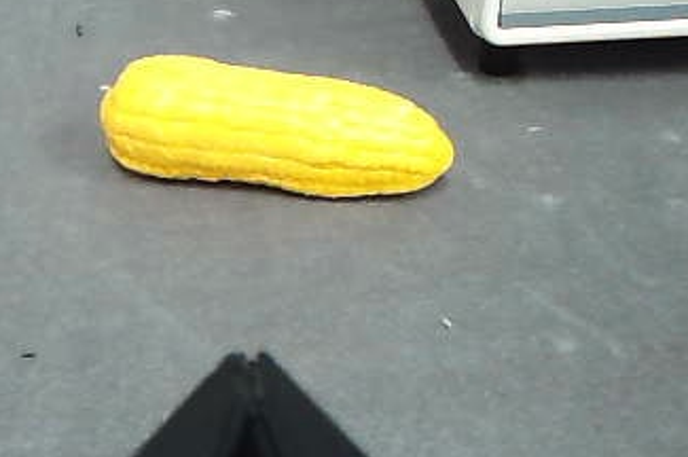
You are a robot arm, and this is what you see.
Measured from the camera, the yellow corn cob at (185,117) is 35 centimetres away.
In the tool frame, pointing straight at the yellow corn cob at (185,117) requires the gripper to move down.
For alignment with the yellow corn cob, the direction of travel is left.
